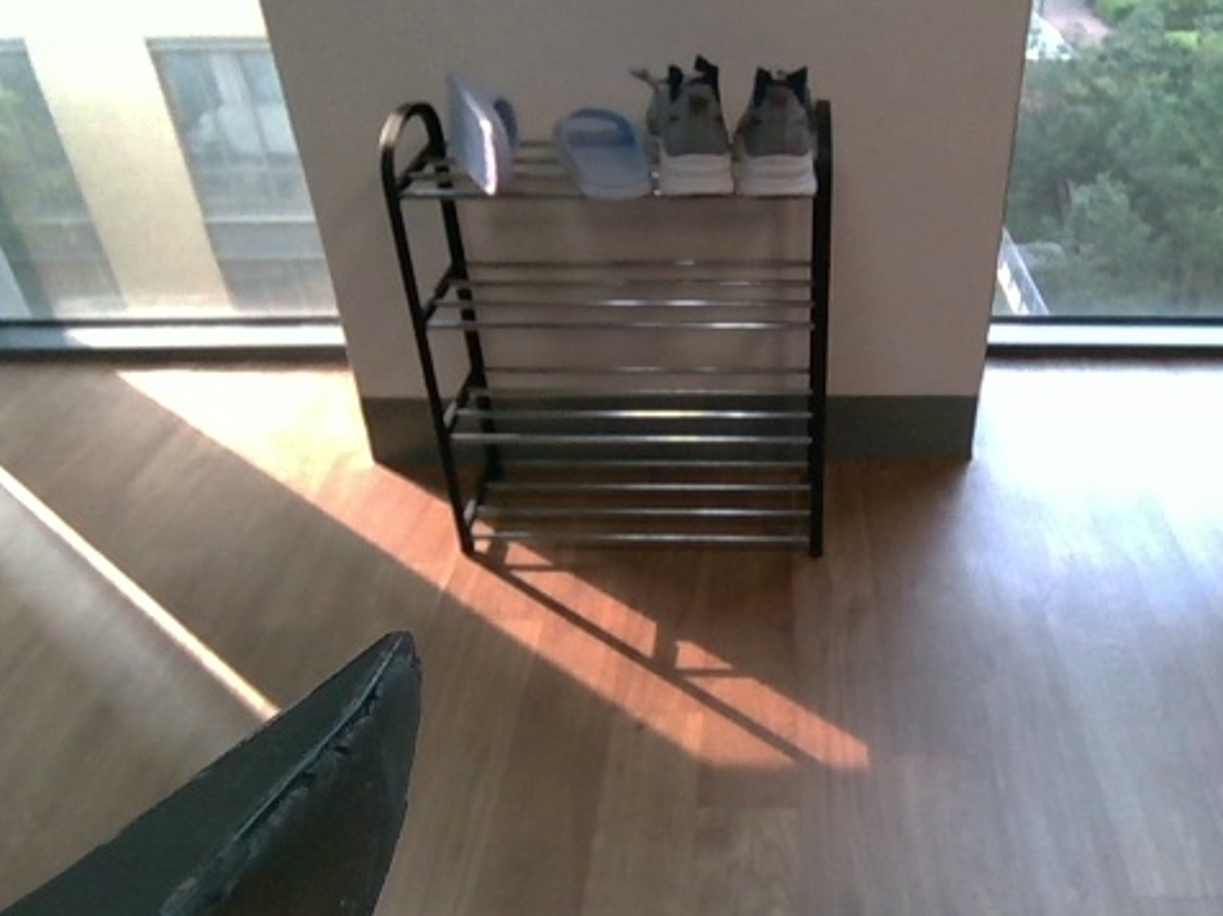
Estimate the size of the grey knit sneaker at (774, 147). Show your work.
Physical size ≈ 13.4 cm
Edge pixels: (774, 70), (774, 196)
Apparent size = 196 − 70 = 126 px
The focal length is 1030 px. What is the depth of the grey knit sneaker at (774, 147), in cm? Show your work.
Depth = focal length × physical size ÷ apparent size = 1030 × 13.4 ÷ 126 = 109.5 cm
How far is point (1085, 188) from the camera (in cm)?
168.2
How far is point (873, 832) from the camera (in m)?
0.97
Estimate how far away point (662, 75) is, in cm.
117.0
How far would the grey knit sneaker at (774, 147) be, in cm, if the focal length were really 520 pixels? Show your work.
Depth = focal length × physical size ÷ apparent size = 520 × 13.4 ÷ 126 = 55.3 cm
